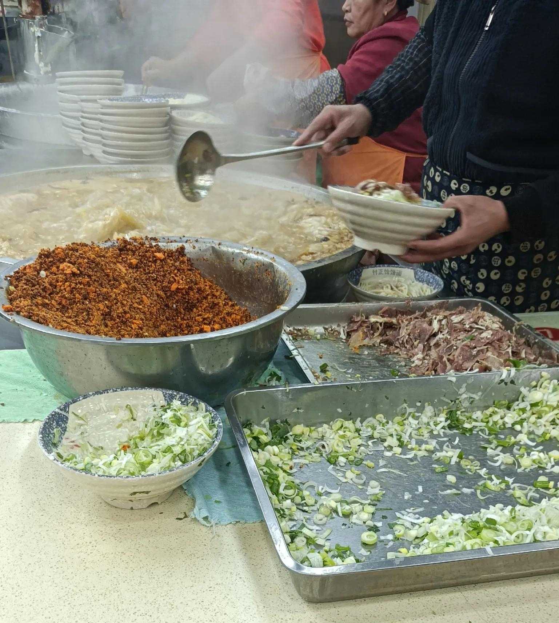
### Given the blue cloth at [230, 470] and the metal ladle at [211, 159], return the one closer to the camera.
the blue cloth

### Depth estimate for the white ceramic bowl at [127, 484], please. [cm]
91.2 centimeters

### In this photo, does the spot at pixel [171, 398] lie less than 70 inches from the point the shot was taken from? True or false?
true

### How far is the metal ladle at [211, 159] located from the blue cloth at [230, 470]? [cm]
55.2 centimeters

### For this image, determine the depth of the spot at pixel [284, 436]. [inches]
42.0 inches

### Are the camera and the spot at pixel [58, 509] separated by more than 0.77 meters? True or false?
true

